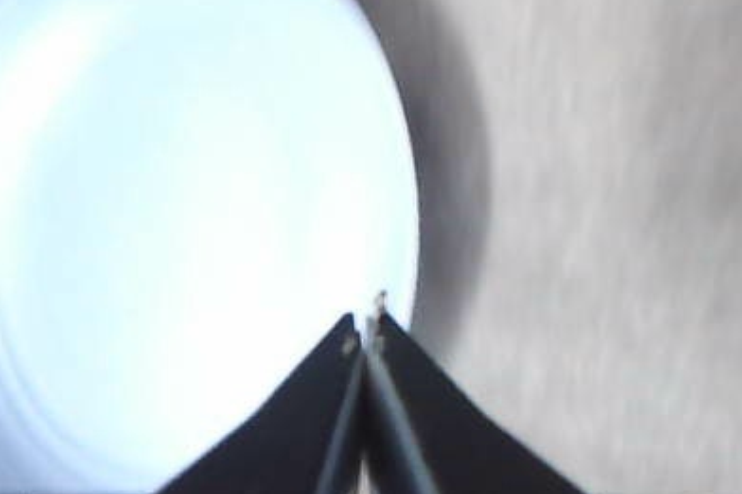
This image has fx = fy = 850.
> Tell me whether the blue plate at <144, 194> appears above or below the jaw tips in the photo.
The blue plate at <144, 194> appears above the jaw tips in the photo.
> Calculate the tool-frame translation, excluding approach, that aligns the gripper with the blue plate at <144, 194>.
Move the gripper 71 mm to the left and 34 mm down.
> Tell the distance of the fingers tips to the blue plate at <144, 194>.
Looks like 169 mm.
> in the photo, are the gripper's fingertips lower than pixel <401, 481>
No.
